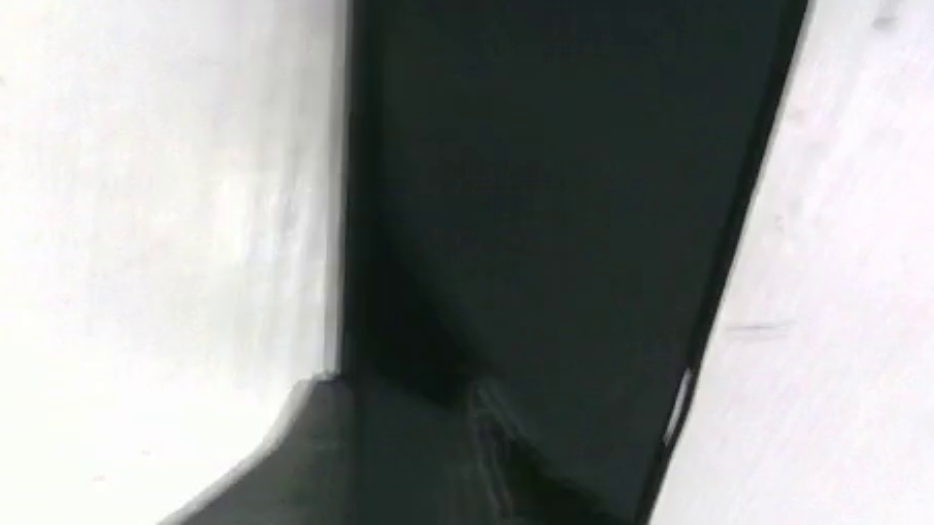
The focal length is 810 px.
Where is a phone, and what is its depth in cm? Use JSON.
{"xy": [569, 50], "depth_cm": 13.9}
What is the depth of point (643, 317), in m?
0.17
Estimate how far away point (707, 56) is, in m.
0.14
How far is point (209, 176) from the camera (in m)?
0.16
